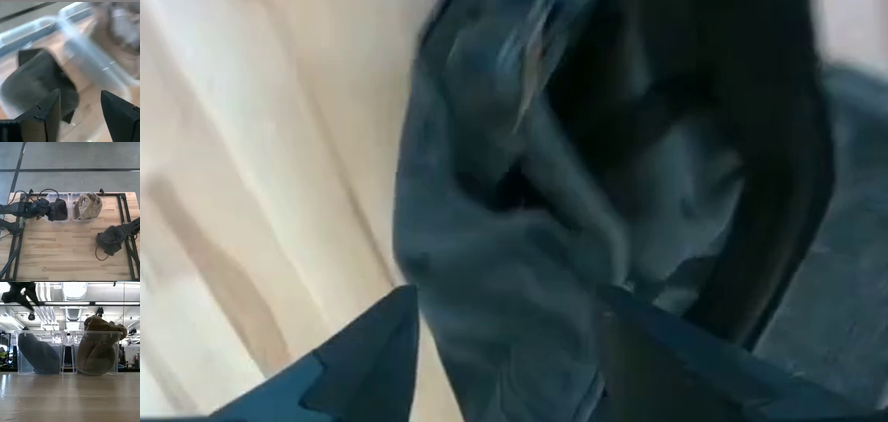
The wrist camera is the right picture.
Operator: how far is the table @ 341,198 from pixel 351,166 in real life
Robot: Best guess: 0.014 metres.
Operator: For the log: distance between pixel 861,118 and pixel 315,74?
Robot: Around 0.198 metres.
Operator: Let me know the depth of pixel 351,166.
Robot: Somewhere near 0.189 metres.
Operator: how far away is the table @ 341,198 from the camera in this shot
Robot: The camera is 0.193 metres from the table @ 341,198.
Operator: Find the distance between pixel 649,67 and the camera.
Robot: It's 0.177 metres away.
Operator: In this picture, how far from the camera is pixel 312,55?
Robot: Pixel 312,55 sits about 0.176 metres away.
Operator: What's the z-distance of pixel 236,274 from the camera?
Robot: That's 0.200 metres.
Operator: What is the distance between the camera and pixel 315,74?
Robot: I'd say 0.178 metres.
